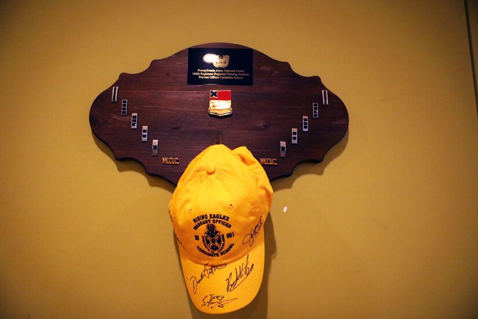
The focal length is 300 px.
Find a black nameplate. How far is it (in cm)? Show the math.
Position in the image: (219, 66)
Opposite edges: (188, 65), (251, 67)
Apparent span = sqrt((251 - 188)**2 + (67 - 65)**2) = 63 px
Actual span ~ 12.7 cm
Depth = focal length * actual span / apparent span = 300 * 12.7 / 63 = 60.5 cm
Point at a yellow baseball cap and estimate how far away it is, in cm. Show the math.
Position in the image: (221, 227)
Opposite edges: (220, 312), (223, 145)
Apparent span = sqrt((223 - 220)**2 + (312 - 145)**2) = 167 px
Actual span ~ 25.8 cm
Depth = focal length * actual span / apparent span = 300 * 25.8 / 167 = 46.3 cm
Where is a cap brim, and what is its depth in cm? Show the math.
Position in the image: (225, 279)
Opposite edges: (190, 296), (263, 261)
Apparent span = sqrt((263 - 190)**2 + (296 - 261)**2) = 81 px
Actual span ~ 12.6 cm
Depth = focal length * actual span / apparent span = 300 * 12.6 / 81 = 46.7 cm
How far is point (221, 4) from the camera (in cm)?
64.3
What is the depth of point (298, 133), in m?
0.588
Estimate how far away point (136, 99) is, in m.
0.597
